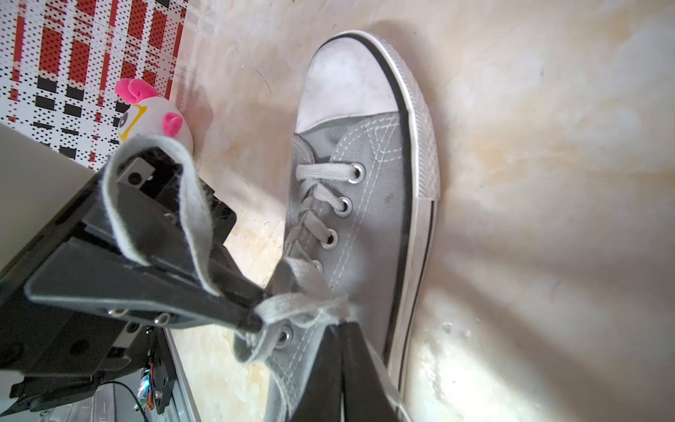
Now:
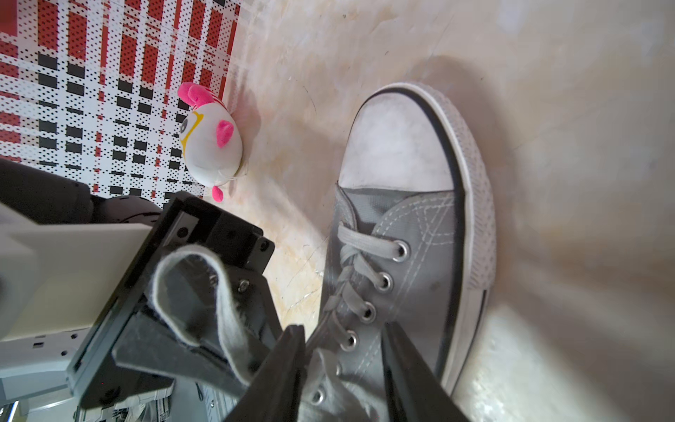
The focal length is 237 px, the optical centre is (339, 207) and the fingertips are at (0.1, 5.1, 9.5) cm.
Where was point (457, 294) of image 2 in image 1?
[409, 203]
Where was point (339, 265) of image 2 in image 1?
[299, 198]
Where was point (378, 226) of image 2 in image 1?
[334, 153]
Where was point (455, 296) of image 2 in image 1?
[408, 205]
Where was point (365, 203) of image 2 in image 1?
[321, 138]
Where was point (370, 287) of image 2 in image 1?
[330, 212]
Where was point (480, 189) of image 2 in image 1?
[420, 109]
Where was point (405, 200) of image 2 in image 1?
[357, 123]
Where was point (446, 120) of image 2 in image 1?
[387, 55]
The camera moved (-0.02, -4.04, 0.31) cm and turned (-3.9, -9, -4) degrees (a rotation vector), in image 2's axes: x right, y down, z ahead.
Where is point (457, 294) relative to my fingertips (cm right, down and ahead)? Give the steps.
Same point in image 1: (409, 203)
Lens distortion: small
With the camera's turn undone = (409, 203) rotated by (3.9, 9, 4) degrees = (453, 193)
Shift in y = 193 − 294 = -101 px
Pixels from centre = 193 − 207 = -14 px
Depth = (focal length × move down − pixels from centre × move ahead) ÷ shift = (237 × (-4.04) − (-14) × 0.31) ÷ (-101) = (-957.48 − (-4.34)) ÷ (-101) = -953.14 ÷ (-101) = 9.4 cm
Right of the camera ≈ 4.7 cm
Down from the camera ≈ 3.2 cm
Offset = (right, down, depth) − fingertips = (4.7, 3.2, 9.4) − (0.1, 5.1, 9.5) = (4.6, -1.9, -0.1) cm
Is that point where the fingertips would close? maybe
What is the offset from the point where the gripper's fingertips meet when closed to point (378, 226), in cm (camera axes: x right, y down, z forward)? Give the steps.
Same point in image 1: (334, 153)
Lens distortion: small
With the camera's turn undone = (334, 153) rotated by (3.9, 9, 4) degrees = (376, 136)
Shift in y = 136 − 226 = -90 px
Pixels from centre = 136 − 207 = -71 px
Depth = (focal length × move down − pixels from centre × move ahead) ÷ shift = (237 × (-4.04) − (-71) × 0.31) ÷ (-90) = (-957.48 − (-22.01)) ÷ (-90) = -935.47 ÷ (-90) = 10.4 cm
Right of the camera = (x − centre x) × depth ÷ focal length = (378 − 339) × 10.4 ÷ 237 = 1.7 cm
Down from the camera = (y − centre y) × depth ÷ focal length = (226 − 207) × 10.4 ÷ 237 = 0.8 cm
Offset = (right, down, depth) − fingertips = (1.7, 0.8, 10.4) − (0.1, 5.1, 9.5) = (1.6, -4.3, 0.9) cm
Is that point where the fingertips would close? no
